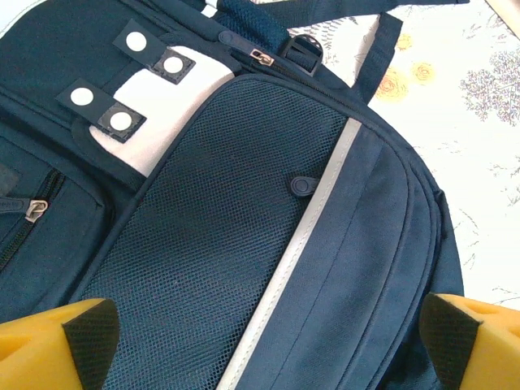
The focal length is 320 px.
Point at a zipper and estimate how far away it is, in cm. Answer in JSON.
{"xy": [35, 207], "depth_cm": 19.6}
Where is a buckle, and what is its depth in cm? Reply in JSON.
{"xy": [304, 45], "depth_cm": 27.2}
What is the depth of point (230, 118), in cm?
21.7
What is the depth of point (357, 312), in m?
0.19
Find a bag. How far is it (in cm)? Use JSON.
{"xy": [226, 192], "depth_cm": 19.8}
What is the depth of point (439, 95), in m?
0.32
